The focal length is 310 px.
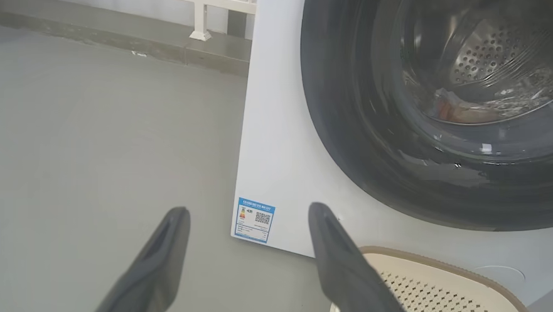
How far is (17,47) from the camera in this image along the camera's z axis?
1.123 metres

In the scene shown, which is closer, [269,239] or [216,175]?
[269,239]

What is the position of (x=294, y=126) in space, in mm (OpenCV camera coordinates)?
(24, -40, 416)

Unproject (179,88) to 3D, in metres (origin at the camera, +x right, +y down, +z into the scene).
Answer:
(-0.335, -0.233, 1.035)

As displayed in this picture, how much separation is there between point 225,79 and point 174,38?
260 millimetres

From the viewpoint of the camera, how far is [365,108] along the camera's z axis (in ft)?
1.198

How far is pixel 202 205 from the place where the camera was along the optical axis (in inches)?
25.70

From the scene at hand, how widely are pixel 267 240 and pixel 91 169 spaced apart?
448mm

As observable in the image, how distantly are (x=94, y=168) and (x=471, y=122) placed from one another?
735 mm

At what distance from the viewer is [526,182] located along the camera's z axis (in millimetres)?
379

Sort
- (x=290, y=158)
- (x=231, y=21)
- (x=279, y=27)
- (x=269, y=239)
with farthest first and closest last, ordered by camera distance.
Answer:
(x=231, y=21) > (x=269, y=239) > (x=290, y=158) > (x=279, y=27)

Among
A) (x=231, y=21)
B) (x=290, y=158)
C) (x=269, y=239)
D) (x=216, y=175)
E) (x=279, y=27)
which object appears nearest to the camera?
(x=279, y=27)

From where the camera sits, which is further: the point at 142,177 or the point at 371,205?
the point at 142,177

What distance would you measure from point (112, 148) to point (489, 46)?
0.777m

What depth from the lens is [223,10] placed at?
1.168 metres

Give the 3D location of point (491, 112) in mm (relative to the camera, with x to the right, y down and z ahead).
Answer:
(269, -55, 395)

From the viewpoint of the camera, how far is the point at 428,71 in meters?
0.377

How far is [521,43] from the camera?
349 mm

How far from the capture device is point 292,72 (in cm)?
37.2

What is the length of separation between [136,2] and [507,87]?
1.289 m

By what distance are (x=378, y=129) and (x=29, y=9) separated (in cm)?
152.1

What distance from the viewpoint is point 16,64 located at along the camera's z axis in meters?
1.013

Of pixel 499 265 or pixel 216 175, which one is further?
pixel 216 175
